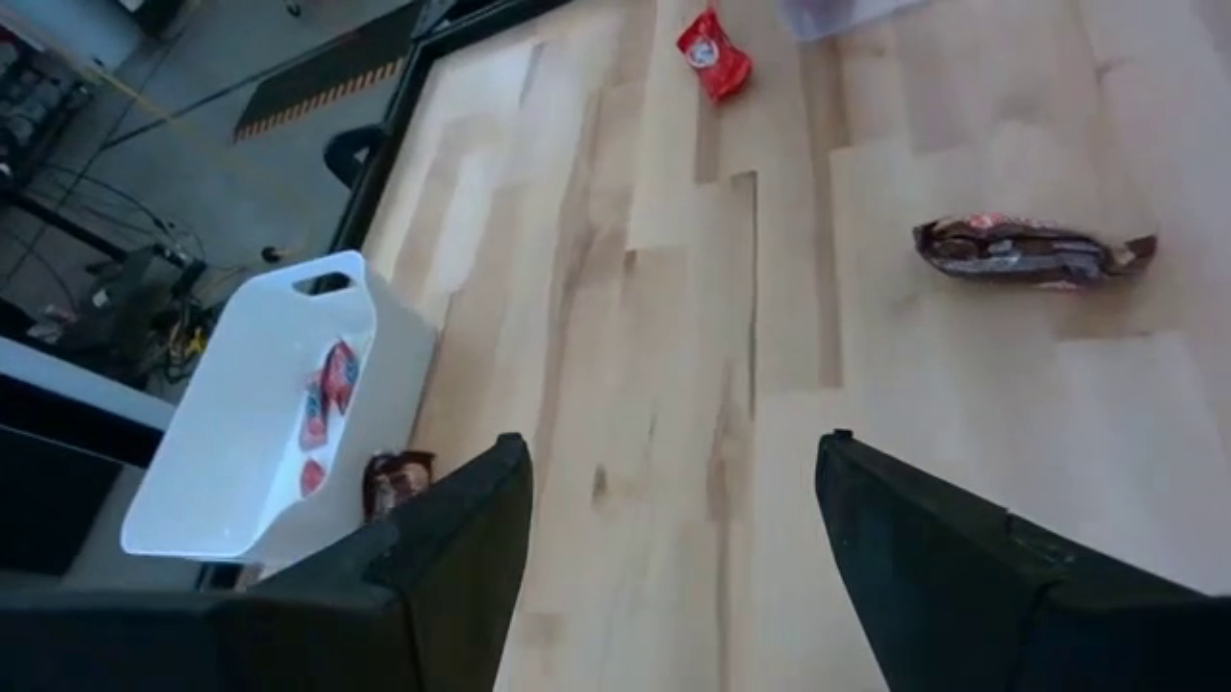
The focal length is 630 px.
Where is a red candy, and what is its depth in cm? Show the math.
Pixel: (343, 362)
Edges: (337, 406), (344, 343)
Size in pixels = sqrt((344 - 337)^2 + (406 - 343)^2) = 63 px
Real size: about 4.8 cm
Distance from the camera = focal length * real size / size in pixels = 630 * 4.8 / 63 = 48.0 cm
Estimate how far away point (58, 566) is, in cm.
210.0
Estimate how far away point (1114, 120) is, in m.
0.299
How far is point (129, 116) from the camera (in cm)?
450.3
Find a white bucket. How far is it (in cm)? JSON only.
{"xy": [220, 510], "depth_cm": 41.5}
